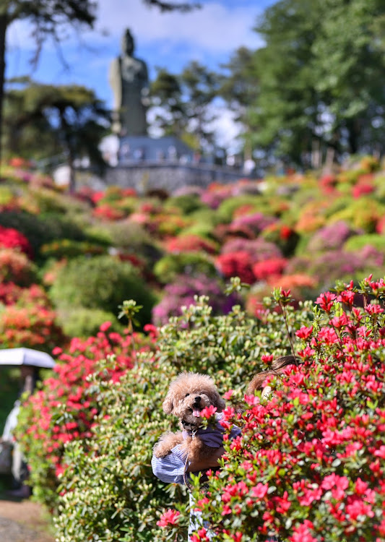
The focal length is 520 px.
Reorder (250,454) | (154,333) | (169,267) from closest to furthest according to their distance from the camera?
(250,454) → (154,333) → (169,267)

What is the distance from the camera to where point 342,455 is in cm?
227

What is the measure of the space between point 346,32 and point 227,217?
1226 cm

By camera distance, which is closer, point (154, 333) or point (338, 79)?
point (154, 333)

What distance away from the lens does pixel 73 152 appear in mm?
25891

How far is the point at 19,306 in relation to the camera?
411 inches

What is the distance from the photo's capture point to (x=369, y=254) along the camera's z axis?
14.7 m

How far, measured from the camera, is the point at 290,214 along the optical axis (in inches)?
915

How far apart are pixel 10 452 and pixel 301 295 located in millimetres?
6933

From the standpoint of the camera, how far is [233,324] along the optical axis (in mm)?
5727

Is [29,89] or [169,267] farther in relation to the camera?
[29,89]

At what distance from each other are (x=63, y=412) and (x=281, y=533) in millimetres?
2863

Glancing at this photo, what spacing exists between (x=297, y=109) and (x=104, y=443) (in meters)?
34.9

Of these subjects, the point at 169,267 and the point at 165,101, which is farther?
the point at 165,101

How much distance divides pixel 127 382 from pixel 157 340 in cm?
72

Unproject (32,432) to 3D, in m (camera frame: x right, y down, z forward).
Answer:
(-1.73, 1.75, 5.69)

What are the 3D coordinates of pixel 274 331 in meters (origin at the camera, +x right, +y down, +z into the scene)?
(0.76, 0.56, 4.85)

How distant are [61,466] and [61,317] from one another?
5261 millimetres

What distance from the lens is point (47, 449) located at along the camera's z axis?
533cm

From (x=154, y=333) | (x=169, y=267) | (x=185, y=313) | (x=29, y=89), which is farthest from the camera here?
(x=29, y=89)

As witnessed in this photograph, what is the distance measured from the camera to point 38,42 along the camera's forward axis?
1352 centimetres

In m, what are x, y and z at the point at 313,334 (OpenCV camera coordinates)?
(0.71, 0.37, 3.08)

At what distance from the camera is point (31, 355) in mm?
6750
